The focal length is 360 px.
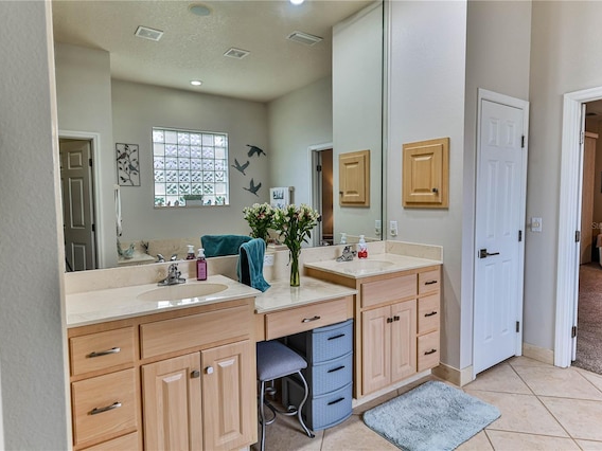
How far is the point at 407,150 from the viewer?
3014 millimetres

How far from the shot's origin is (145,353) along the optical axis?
5.25ft

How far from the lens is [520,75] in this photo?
305 centimetres

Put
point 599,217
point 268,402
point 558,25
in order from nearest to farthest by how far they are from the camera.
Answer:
point 268,402 < point 558,25 < point 599,217

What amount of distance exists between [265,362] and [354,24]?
271 cm

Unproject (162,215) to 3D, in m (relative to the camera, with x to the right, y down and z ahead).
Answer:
(-0.87, -0.06, 2.25)

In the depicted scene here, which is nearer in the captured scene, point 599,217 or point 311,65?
point 311,65

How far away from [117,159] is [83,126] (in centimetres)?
24

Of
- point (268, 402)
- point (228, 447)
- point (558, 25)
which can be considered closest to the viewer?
point (228, 447)

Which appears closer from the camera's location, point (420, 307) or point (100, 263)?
point (100, 263)

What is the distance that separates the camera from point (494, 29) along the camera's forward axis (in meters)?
2.81

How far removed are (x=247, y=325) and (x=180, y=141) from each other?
1.25 metres

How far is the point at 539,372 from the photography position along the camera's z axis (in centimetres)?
293

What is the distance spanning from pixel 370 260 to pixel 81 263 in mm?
2033

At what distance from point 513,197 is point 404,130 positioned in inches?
41.0

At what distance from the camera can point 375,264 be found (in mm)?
2857

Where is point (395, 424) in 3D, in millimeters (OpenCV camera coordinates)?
(583, 1226, 2257)

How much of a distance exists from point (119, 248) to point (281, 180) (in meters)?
1.20

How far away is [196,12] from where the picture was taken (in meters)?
2.26

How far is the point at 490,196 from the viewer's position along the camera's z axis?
2828 millimetres

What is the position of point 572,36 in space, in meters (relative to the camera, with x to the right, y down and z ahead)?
(2.11, -1.47, 2.88)

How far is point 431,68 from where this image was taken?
280 cm

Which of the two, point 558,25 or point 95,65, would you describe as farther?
point 558,25
